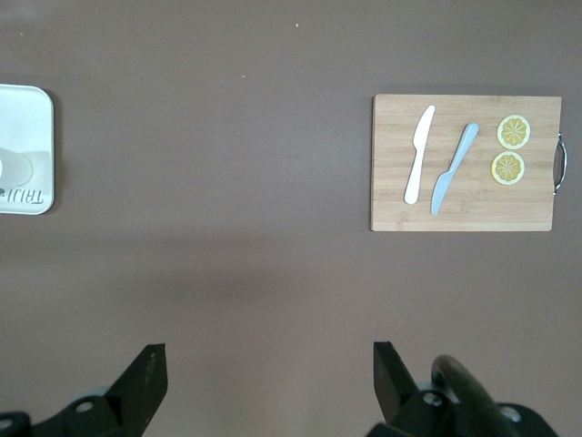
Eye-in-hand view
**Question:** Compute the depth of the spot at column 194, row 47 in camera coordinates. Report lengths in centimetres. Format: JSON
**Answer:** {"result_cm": 60.3}

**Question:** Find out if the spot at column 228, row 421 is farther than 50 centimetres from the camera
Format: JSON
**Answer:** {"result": true}

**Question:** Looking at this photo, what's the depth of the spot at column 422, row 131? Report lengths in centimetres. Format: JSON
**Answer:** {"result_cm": 61.7}

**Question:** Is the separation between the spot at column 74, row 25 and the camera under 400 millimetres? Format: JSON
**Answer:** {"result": false}

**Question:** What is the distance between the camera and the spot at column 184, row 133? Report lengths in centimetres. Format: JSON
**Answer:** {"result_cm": 61.7}

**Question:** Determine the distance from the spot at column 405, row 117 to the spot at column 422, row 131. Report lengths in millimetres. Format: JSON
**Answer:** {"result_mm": 39}

